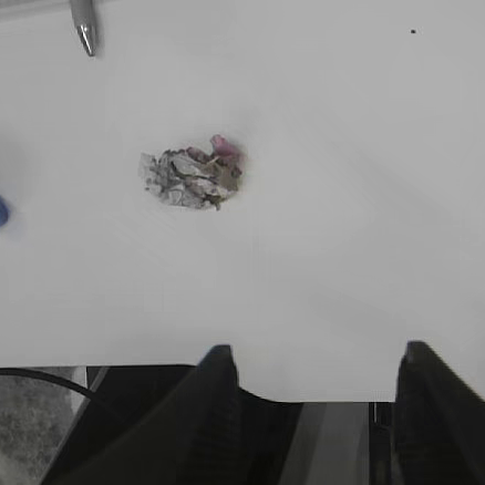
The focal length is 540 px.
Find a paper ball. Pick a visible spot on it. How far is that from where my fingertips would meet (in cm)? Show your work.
Where the fingertips would meet: pixel (314, 358), depth ≈ 12.1 cm
Paper ball: pixel (192, 176), depth ≈ 29.9 cm
Forward = object depth - fingertip depth = 29.9 - 12.1 = 17.8 cm
Right of the fingertips ≈ -6.9 cm
Down from the fingertips ≈ -6.3 cm
Total distance = sqrt(forward^2 + right^2 + down^2) = sqrt(17.8^2 + (-6.9)^2 + (-6.3)^2) = 20.1 cm
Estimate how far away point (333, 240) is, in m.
0.312
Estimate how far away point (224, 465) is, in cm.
10.2
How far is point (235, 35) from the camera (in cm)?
30.5
